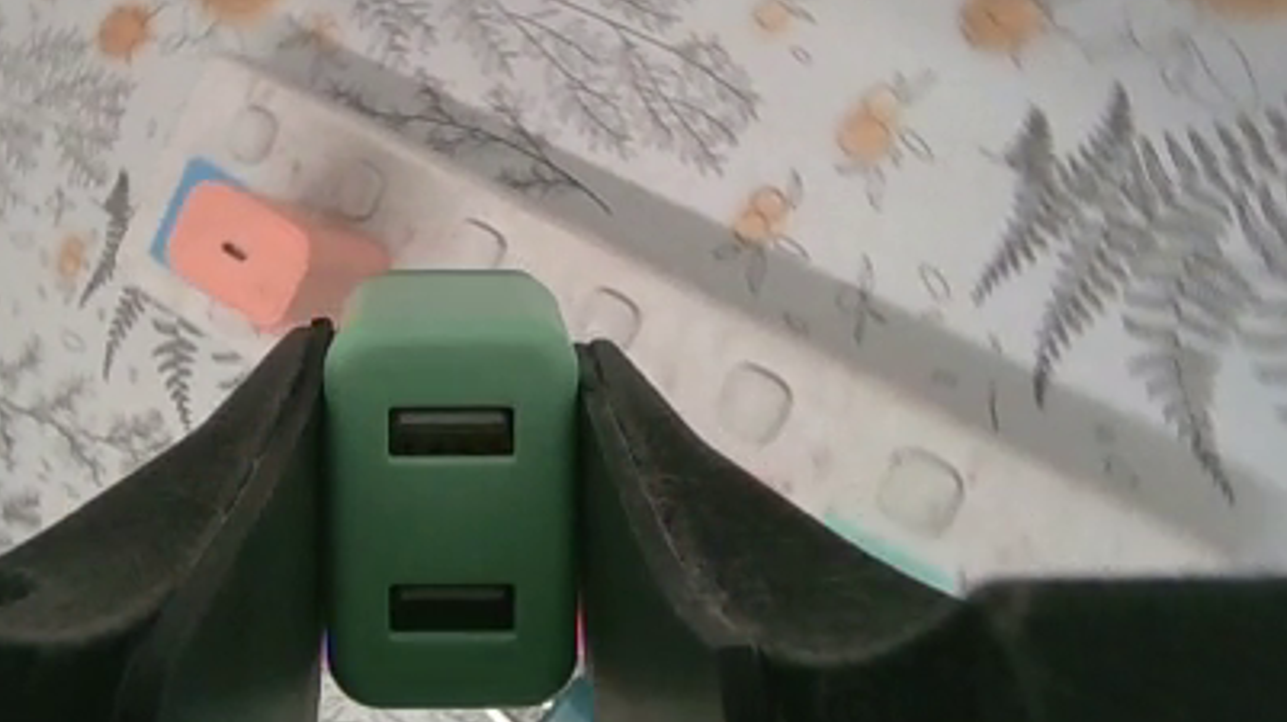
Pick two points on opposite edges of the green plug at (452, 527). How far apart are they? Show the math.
Physical span ≈ 4.4 cm
Edges: (452, 271), (452, 707)
Span in pixels = 707 − 271 = 436 px
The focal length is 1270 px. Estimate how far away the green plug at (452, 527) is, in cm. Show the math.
Distance = focal length × physical span ÷ span in pixels = 1270 × 4.4 ÷ 436 = 12.8 cm
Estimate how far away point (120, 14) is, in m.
0.449
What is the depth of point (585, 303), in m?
0.321
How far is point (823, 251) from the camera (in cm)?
32.7
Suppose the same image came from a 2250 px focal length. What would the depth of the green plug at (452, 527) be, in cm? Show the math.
Distance = focal length × physical span ÷ span in pixels = 2250 × 4.4 ÷ 436 = 22.7 cm
